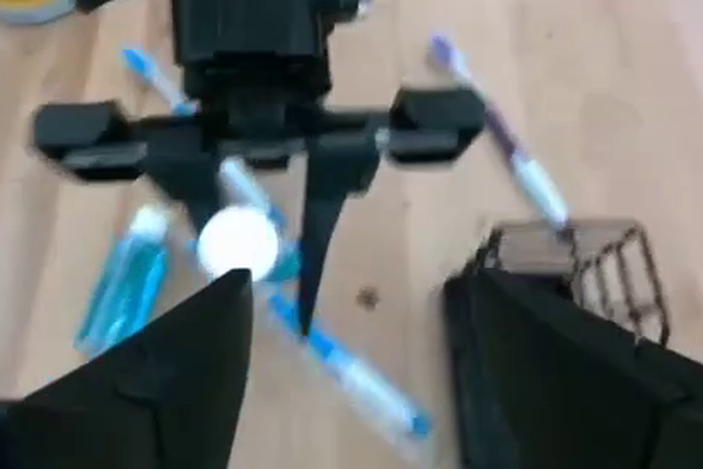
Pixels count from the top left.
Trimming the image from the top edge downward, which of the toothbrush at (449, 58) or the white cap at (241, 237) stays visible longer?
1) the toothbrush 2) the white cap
2) the white cap
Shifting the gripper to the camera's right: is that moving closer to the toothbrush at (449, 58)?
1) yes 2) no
1) yes
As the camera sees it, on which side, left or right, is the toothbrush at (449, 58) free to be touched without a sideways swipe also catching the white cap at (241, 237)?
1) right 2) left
1) right
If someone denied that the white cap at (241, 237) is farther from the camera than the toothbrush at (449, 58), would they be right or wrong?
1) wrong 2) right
2) right
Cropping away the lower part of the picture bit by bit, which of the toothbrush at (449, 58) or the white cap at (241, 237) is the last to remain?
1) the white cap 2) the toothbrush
2) the toothbrush
